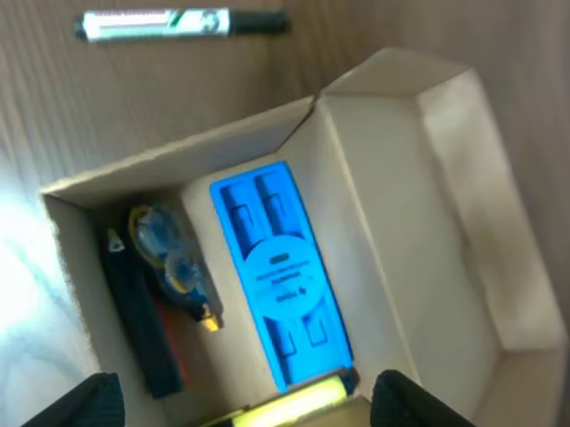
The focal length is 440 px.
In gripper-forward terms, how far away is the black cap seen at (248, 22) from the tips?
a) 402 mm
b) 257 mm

b)

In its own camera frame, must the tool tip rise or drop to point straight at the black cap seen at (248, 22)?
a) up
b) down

a)

